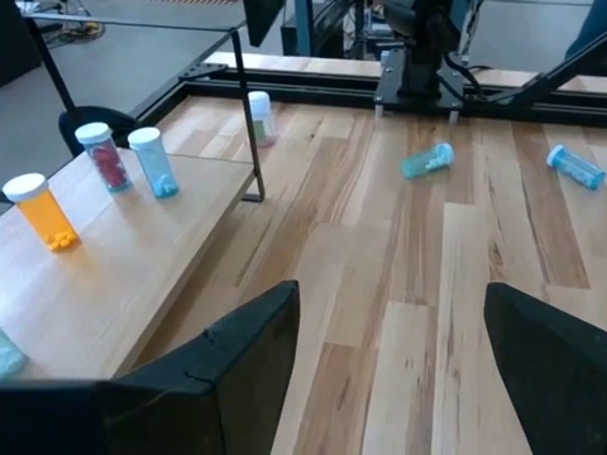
### A list sorted from nearest to farthest from the camera puts the blue bottle at (560, 158) before the white cap at (27, 185). Is that order correct or wrong?
A) wrong
B) correct
A)

### Sorting the image centre and the blue bottle at (560, 158) by x descending, which comes first, the centre or the object?
A) the centre
B) the object
B)

### If the blue bottle at (560, 158) and the white cap at (27, 185) were lined up directly in front of the lens without changing how far each is from it, which would stay fully visible, the blue bottle at (560, 158) or the white cap at (27, 185)?
A) the white cap
B) the blue bottle
A)

### Suppose a light puff of air blows the white cap at (27, 185) slightly toward the camera's right. Do the white cap at (27, 185) and the blue bottle at (560, 158) end up closer together or further apart?
A) closer together
B) further apart
A)

